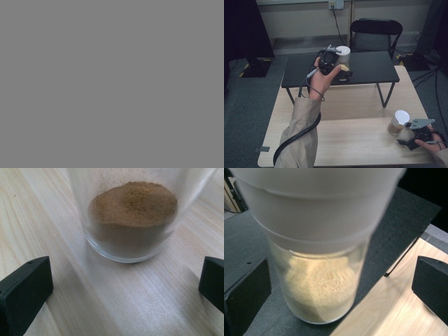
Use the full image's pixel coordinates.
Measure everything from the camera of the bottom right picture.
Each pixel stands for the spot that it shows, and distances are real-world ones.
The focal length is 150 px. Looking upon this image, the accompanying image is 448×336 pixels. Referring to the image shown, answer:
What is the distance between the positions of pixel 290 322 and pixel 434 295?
0.120 meters

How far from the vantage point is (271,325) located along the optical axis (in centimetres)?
13.8

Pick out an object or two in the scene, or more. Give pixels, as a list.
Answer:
- jar (318, 283)

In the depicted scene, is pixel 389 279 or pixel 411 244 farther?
pixel 389 279

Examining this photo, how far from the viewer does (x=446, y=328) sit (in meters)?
0.337

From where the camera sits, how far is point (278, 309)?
0.147m

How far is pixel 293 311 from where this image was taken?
0.139 metres

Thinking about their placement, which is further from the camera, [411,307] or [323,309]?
[411,307]

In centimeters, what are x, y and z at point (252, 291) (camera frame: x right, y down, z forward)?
(-4.1, 1.9, 7.2)

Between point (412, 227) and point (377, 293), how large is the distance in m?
0.193

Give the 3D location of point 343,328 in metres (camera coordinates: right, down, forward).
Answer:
(0.015, 0.159, 0.316)

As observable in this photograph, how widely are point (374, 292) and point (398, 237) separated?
192mm

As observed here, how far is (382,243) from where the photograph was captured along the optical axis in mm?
210

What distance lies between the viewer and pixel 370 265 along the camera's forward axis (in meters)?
0.188

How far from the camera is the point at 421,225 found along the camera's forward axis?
0.780 feet

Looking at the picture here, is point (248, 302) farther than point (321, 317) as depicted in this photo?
No

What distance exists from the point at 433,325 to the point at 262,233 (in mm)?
385

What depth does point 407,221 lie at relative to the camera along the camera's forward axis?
241 millimetres
